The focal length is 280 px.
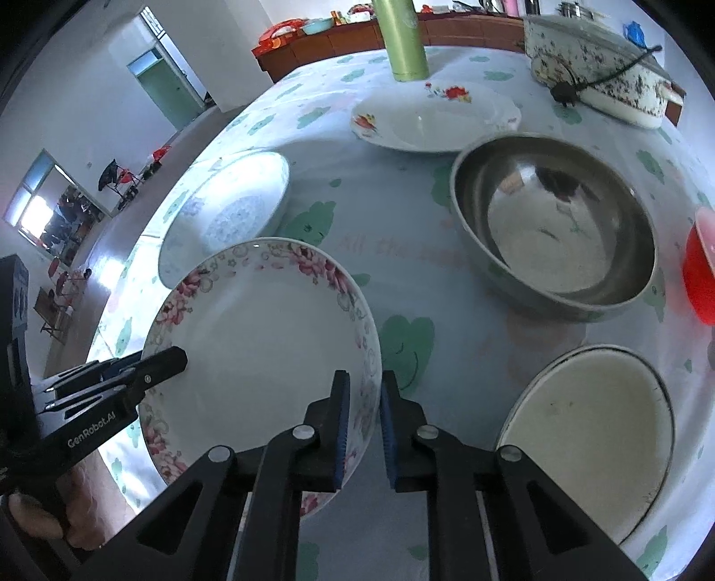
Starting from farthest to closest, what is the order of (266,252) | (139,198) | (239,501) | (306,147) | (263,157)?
(139,198) > (306,147) > (263,157) > (266,252) > (239,501)

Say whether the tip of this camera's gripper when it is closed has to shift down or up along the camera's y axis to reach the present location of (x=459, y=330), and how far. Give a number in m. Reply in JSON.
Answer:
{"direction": "up", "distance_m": 0.023}

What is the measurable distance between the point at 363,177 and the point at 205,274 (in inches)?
6.43

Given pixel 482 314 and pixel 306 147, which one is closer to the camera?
pixel 482 314

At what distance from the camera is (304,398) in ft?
0.488

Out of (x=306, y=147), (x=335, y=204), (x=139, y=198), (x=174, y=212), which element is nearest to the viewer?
(x=335, y=204)

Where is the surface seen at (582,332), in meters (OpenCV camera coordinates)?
(0.139, 0.015, 0.130)

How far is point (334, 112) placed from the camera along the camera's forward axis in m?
0.322

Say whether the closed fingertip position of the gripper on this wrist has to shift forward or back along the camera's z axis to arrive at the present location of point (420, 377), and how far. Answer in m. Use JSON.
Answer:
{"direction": "forward", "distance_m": 0.024}

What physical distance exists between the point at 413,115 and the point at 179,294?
31.3 cm

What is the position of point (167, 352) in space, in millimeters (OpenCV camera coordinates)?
(-129, 30, 150)

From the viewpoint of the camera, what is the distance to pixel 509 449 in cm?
6.5

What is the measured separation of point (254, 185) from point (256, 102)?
43.7 centimetres

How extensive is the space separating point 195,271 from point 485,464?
0.203 metres

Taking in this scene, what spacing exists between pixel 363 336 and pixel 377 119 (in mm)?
254

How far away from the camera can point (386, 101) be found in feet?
0.862

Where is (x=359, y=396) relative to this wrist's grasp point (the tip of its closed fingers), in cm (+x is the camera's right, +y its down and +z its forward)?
(-0.1, 0.7, 0.1)

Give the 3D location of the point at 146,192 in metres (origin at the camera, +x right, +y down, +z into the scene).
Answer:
(-3.205, -1.730, 2.898)

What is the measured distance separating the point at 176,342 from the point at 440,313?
0.186 meters

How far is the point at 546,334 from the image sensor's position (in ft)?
0.456

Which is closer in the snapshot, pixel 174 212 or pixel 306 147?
pixel 306 147

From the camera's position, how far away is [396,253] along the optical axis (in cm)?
19.2

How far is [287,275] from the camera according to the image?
17.3cm

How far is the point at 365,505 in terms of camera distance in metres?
0.129

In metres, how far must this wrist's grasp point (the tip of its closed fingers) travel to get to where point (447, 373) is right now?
0.053

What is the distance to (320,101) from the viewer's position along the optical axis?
36.0 centimetres
